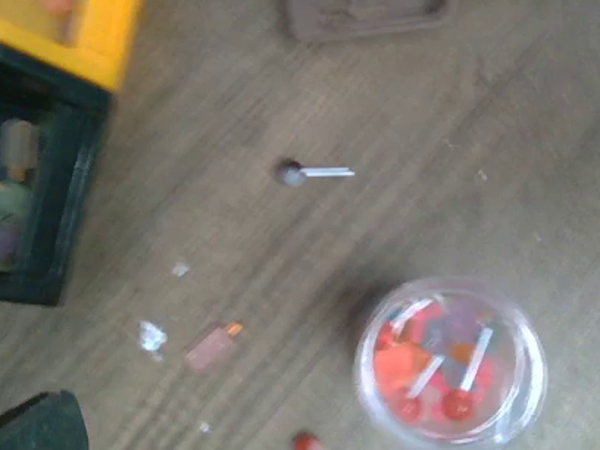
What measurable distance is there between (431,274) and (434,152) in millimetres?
74

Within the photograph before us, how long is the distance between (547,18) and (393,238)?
17.4cm

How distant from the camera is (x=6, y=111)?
35.6cm

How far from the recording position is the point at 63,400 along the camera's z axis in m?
0.094

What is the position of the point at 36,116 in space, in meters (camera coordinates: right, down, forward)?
(-0.156, -0.064, 0.353)

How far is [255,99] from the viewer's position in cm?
35.3

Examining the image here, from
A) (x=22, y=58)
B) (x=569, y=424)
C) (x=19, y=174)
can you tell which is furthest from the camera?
(x=19, y=174)

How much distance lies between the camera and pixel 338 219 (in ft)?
1.113

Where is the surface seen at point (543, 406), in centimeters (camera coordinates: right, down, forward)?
(13.8, 10.3, 31.8)

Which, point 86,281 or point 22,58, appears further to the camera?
point 86,281

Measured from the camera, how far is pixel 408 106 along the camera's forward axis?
0.347 meters

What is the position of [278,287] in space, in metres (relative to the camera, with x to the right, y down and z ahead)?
(-0.012, 0.036, 0.335)

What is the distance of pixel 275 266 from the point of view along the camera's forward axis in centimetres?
33.7

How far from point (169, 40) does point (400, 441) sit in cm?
27.3

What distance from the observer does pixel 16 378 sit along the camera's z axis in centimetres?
33.6

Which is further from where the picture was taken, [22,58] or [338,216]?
[338,216]

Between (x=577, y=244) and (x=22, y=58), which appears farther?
(x=577, y=244)

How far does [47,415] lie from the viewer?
0.089 meters

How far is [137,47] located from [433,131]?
189mm

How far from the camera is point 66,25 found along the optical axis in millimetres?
362

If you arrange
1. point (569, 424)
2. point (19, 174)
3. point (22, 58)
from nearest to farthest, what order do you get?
point (22, 58), point (569, 424), point (19, 174)

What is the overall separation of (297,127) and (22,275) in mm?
168

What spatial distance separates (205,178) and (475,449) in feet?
0.704
